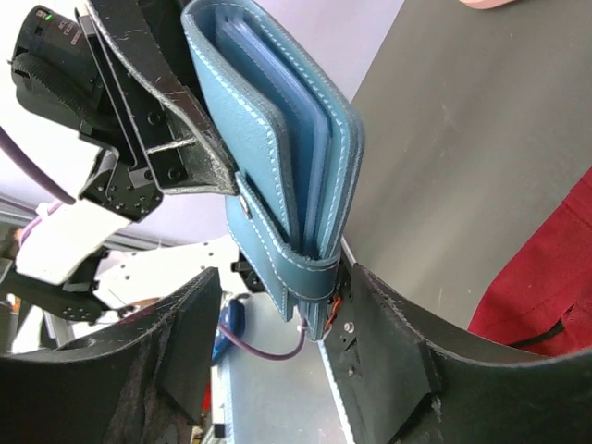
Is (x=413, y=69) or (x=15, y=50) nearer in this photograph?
(x=15, y=50)

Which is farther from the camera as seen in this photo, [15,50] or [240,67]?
[15,50]

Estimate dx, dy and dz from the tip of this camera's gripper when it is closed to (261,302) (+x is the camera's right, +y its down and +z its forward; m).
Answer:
(-0.069, 0.140, 0.609)

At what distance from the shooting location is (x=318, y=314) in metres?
0.125

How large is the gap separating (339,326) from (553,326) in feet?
0.918

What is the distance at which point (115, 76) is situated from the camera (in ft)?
0.588

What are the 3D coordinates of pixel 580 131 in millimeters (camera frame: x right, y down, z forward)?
(218, -71, 274)

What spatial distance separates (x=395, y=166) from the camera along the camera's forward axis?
1.553ft

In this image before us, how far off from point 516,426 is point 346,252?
47.6 centimetres

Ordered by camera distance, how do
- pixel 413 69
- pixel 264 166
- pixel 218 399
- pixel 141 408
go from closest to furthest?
pixel 141 408
pixel 264 166
pixel 413 69
pixel 218 399

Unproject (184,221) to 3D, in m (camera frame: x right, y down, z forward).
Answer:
(-0.238, -0.008, 0.775)

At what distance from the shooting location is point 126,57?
161 millimetres

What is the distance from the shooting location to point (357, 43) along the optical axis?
627 millimetres

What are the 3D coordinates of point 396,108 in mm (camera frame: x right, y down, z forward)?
(141, -163, 506)

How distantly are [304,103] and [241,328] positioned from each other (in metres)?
0.765

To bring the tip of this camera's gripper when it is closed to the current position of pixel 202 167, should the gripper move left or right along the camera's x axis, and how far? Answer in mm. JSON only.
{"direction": "left", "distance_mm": 39}

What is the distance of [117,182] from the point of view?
30.0 cm

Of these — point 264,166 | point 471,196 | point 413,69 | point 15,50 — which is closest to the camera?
point 264,166

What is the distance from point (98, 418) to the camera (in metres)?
0.055

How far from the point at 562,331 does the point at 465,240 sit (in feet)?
0.431

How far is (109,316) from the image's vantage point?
0.482 metres

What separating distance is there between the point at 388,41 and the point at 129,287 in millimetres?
531

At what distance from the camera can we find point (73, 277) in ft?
1.433

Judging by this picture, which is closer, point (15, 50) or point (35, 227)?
point (15, 50)

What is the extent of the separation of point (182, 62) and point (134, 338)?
0.157 meters

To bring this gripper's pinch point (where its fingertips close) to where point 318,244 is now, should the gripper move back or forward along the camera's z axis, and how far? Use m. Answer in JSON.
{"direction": "back", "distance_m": 0.047}

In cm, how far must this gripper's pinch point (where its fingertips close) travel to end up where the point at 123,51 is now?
12.4
